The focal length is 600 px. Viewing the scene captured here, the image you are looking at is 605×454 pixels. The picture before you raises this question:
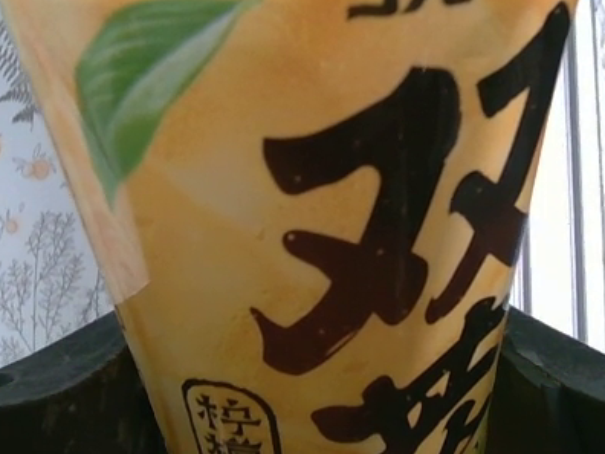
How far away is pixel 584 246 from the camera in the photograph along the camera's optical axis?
33.7 cm

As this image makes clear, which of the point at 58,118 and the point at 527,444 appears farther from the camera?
the point at 527,444

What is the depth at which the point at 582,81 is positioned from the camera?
34.3 cm

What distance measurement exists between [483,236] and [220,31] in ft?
0.116

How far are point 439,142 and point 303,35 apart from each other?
0.016 m

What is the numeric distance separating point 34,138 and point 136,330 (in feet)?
1.237

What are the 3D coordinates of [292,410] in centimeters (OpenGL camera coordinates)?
(-0.1, -2.1, -6.9)

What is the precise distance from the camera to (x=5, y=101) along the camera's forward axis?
16.22 inches

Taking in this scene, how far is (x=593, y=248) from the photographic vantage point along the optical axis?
13.23 inches

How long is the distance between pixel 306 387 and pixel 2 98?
0.417 metres

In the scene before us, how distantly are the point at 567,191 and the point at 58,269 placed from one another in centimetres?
32.1

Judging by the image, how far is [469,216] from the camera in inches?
2.41

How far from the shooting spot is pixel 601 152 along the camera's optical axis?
0.338 meters

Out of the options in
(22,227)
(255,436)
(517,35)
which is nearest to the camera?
(517,35)

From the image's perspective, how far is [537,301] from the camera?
33.9 cm

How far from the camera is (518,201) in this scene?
66 mm

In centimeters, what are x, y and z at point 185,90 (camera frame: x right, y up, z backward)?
(-1.0, 1.1, -5.0)

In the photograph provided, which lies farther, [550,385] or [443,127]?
[550,385]

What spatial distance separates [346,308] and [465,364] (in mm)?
24

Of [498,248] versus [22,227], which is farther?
[22,227]

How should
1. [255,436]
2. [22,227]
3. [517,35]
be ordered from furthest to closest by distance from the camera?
[22,227]
[255,436]
[517,35]

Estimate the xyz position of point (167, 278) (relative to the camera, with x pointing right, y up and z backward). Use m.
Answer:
(-0.014, -0.005, -0.062)

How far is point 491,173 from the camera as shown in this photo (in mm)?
60
